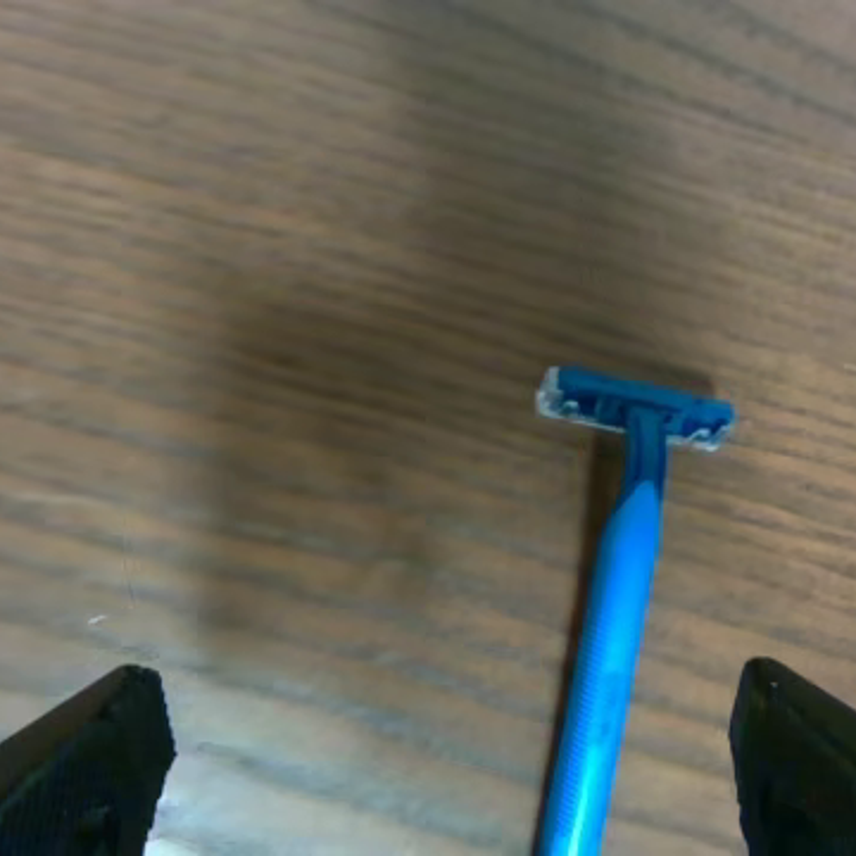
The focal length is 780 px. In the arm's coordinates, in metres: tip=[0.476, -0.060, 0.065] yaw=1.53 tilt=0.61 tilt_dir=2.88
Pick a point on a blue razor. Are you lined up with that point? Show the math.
Blue razor: at (666, 417)
Spot straight below the gripper: (377, 633)
Gap right in the picture: about 0.060 m
Gap up in the picture: about 0.046 m
Picture right, in the arm's axes = (cos(yaw), sin(yaw)) = (cos(1.53), sin(1.53)) = (0.041, 0.999)
Picture up, in the arm's axes = (-sin(yaw), cos(yaw)) = (-0.999, 0.041)
Move = gap right * picture right + gap up * picture up = 0.060 * (0.041, 0.999) + 0.046 * (-0.999, 0.041) = (-0.043, 0.062) m
New position = tip + move = (0.476, -0.060) + (-0.043, 0.062) = (0.433, 0.002) m
Distance to move = sqrt((-0.043)^2 + 0.062^2) = 0.075 m
Lined up (within 0.02 m)? 0.075 >= 0.02, so no
